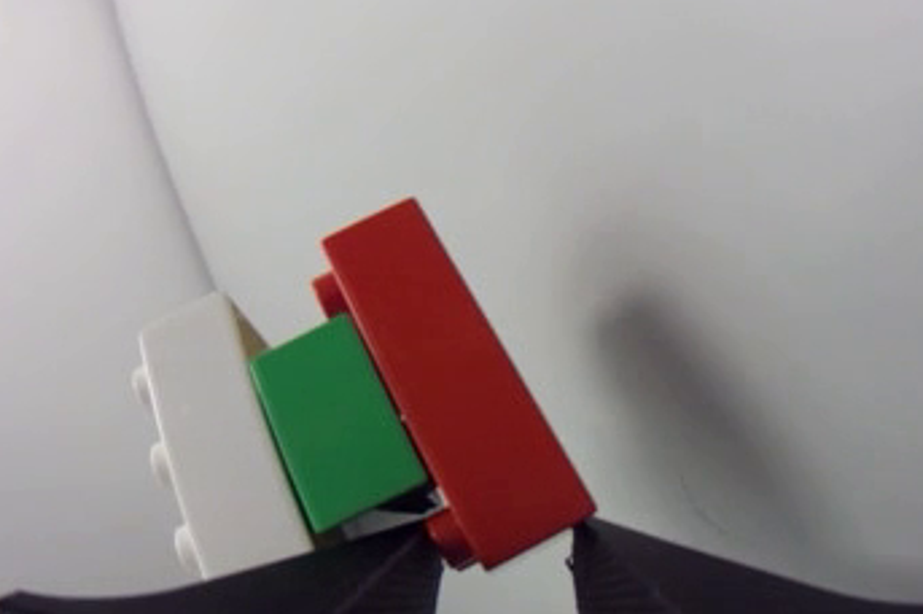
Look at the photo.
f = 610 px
I need the width of the green brick at (340,424). Measure in m. A rough figure will do. To grasp the green brick at (340,424), the gripper must open about 0.02 m.
Give an estimate of the distance between the red brick at (453,389) and the green brick at (340,424). Measure in m. A rough figure will do. Taking depth into account, the red brick at (453,389) and the green brick at (340,424) are 0.02 m apart.
What depth would a depth sensor at the camera report for the green brick at (340,424)? Measure in m. A rough figure will do. The estimated depth of the green brick at (340,424) from the camera is 0.10 m.
